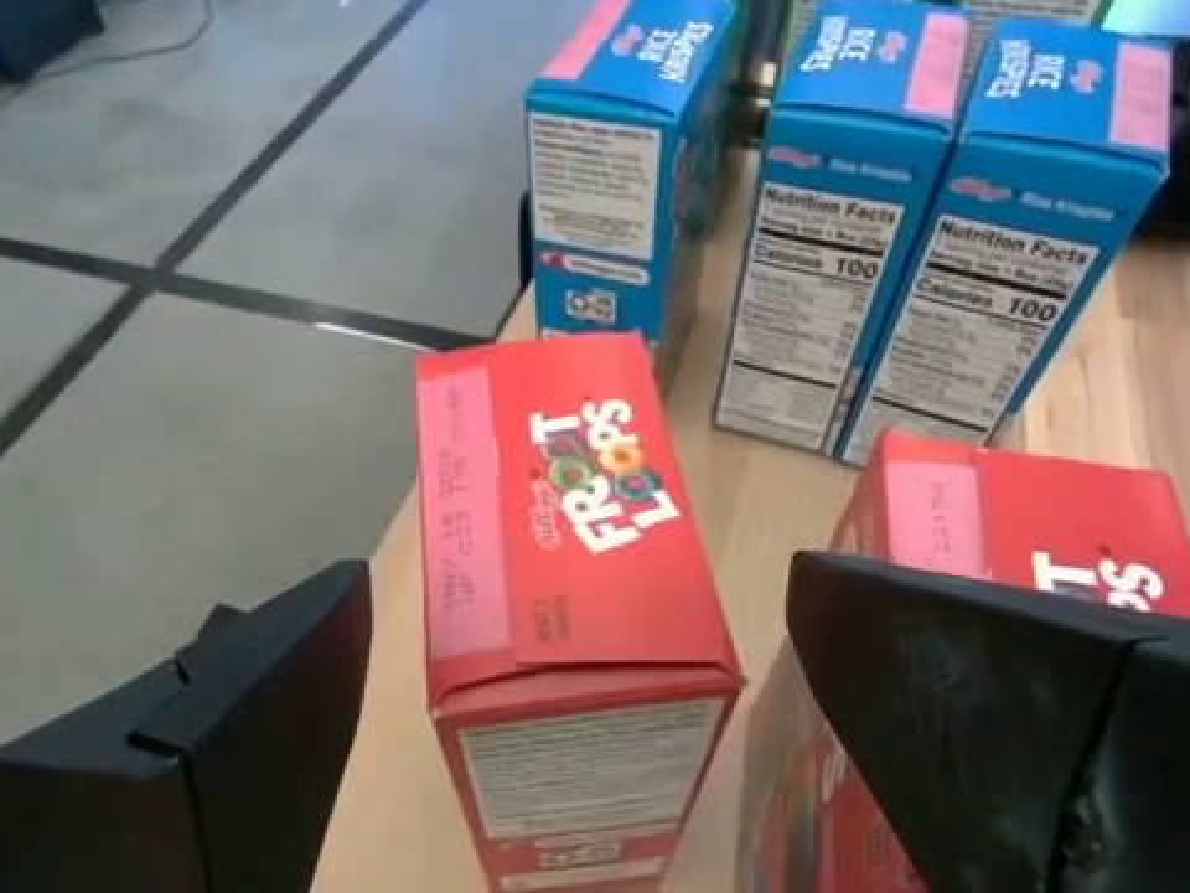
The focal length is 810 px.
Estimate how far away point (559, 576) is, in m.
0.115
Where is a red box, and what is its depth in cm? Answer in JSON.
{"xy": [1054, 524], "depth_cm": 11.7}
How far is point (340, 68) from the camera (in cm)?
266.0
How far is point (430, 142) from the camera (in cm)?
231.7
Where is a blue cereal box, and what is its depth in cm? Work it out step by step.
Pixel: (861, 125)
Opposite edges: (757, 198), (914, 237)
Size in pixels = √((914 − 757)² + (237 − 198)²) = 162 px
True size ≈ 4.1 cm
Depth = focal length × true size / size in pixels = 810 × 4.1 / 162 = 20.5 cm
